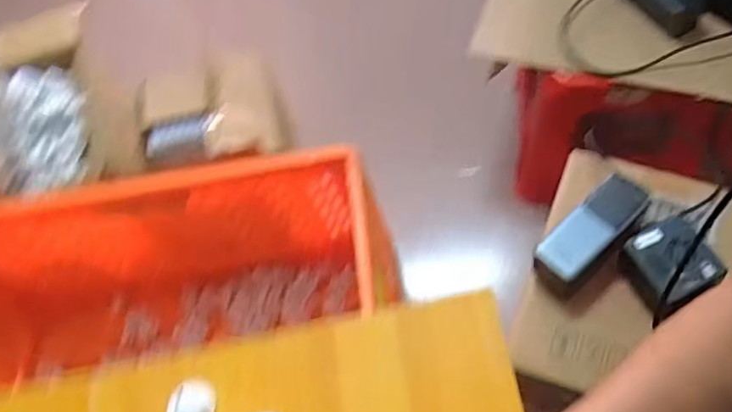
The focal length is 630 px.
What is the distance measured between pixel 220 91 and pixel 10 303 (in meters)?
0.432

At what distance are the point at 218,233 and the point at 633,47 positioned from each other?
623 millimetres

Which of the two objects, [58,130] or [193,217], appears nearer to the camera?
[193,217]

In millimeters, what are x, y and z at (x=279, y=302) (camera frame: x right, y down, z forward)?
(-130, 151, 1007)

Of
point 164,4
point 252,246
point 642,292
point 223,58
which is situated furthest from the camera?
point 164,4

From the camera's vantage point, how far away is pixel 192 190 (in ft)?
2.742

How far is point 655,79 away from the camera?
2.542 ft

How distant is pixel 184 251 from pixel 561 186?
549 millimetres

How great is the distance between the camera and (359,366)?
1.492 ft

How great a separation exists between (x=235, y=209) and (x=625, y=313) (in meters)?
0.528

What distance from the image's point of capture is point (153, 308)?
3.481ft

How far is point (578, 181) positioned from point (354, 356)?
37.6 cm

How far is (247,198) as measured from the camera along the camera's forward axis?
86.4 cm

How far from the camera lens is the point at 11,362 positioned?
994 mm

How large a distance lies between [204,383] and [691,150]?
87.9 centimetres

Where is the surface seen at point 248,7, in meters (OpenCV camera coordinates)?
(-0.247, -0.432, 1.451)

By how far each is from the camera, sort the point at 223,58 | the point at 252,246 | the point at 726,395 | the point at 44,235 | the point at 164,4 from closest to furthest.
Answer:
the point at 726,395
the point at 44,235
the point at 252,246
the point at 223,58
the point at 164,4

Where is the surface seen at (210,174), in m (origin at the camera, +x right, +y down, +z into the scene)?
(-0.187, -0.038, 0.821)

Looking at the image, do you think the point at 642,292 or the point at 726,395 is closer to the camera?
the point at 726,395

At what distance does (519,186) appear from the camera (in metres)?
0.988

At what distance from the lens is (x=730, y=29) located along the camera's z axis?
0.769 meters

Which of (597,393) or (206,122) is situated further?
(206,122)

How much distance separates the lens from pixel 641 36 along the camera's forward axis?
0.811m
